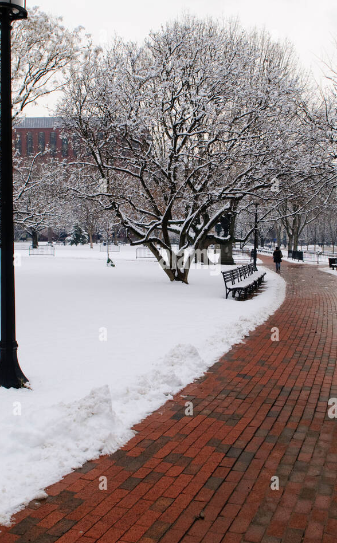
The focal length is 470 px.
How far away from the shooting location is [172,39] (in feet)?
52.7

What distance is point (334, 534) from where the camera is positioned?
3259mm

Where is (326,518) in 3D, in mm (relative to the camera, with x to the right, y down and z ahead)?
(1184, 1851, 3449)

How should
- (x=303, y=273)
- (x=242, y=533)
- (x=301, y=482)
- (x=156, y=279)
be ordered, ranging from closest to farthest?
(x=242, y=533) < (x=301, y=482) < (x=156, y=279) < (x=303, y=273)

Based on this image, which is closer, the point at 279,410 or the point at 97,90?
the point at 279,410

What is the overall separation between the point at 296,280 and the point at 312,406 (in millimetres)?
18300

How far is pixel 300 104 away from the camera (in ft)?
42.3

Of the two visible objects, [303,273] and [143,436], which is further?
[303,273]

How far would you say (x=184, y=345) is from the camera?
7861 millimetres

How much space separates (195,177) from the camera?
58.6ft

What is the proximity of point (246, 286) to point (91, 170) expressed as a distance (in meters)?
8.24

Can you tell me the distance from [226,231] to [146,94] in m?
11.3

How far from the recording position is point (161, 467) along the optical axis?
14.0 feet

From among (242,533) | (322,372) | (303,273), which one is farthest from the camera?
(303,273)

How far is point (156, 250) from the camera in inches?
759

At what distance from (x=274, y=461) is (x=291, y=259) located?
149 ft

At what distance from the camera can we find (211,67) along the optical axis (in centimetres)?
1527

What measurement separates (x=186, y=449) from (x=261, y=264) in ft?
109

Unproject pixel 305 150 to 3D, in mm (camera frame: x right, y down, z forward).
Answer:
(3952, -3464, 13587)

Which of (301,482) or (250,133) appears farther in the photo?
(250,133)

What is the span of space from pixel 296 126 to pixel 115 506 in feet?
49.3

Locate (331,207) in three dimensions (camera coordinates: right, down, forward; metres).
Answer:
(5.13, -2.02, 14.75)

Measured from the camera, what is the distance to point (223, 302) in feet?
46.2
